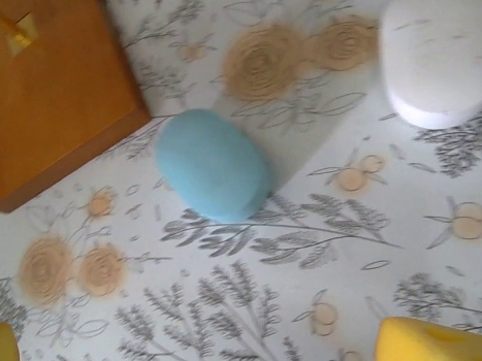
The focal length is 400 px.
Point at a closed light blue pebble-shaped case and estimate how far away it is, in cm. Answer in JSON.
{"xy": [212, 163], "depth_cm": 18.1}
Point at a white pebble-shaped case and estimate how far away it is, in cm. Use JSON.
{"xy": [442, 48], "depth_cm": 15.2}
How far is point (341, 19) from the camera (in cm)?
19.9
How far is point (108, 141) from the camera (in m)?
0.236
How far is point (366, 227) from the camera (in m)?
0.173
